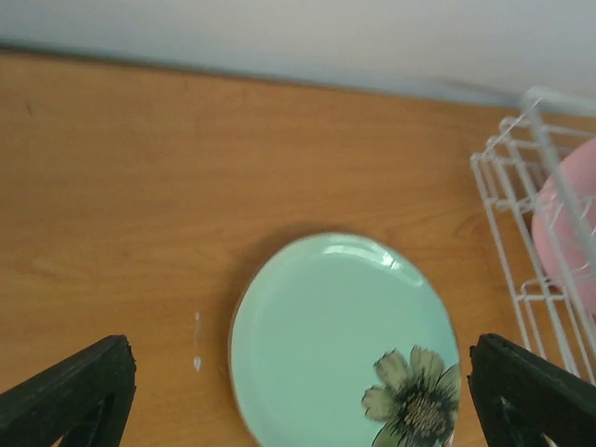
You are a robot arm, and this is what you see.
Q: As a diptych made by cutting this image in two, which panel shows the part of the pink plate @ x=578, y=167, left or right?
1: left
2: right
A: 2
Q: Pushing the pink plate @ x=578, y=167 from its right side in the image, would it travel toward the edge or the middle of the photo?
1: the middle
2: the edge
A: 1
